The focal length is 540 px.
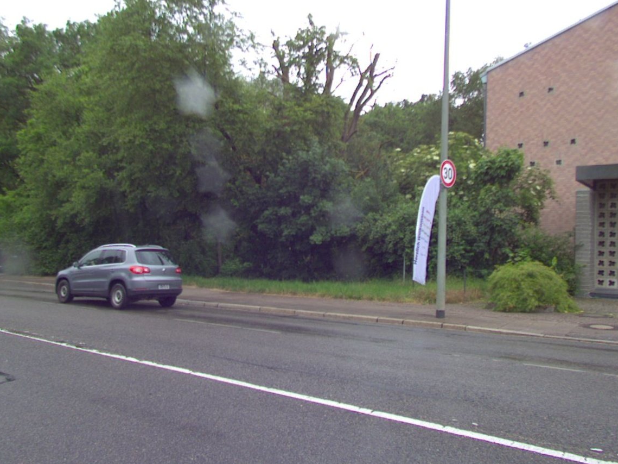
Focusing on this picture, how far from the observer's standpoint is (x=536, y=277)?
44.2ft

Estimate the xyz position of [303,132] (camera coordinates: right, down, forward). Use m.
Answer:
(-0.25, -3.92, 22.05)

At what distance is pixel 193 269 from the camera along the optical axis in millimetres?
13736

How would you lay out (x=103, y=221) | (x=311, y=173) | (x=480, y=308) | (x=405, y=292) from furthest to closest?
(x=103, y=221), (x=311, y=173), (x=405, y=292), (x=480, y=308)

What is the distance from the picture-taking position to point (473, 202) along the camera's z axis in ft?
64.8

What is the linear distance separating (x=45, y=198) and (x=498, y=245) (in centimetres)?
2383

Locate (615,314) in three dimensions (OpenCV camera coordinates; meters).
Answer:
(6.81, 1.80, 12.68)

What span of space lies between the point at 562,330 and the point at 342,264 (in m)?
13.1

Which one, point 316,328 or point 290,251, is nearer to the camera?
point 316,328

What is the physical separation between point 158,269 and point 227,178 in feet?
30.0

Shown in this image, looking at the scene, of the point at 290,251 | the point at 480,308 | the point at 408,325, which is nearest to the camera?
the point at 408,325

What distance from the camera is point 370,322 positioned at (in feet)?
39.9

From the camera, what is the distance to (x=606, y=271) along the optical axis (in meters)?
18.0

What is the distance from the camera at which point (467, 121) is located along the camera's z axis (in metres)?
51.3

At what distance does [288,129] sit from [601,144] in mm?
11895

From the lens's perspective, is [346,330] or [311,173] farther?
[311,173]

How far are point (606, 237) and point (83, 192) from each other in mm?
20904

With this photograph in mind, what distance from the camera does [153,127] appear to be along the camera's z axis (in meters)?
19.2

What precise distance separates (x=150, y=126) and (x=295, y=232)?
644cm

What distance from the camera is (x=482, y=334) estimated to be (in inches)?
421

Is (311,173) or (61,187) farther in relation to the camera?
(61,187)

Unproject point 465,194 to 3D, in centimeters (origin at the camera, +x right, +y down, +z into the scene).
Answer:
(556, -131, 1989)

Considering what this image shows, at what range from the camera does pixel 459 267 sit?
1790 cm
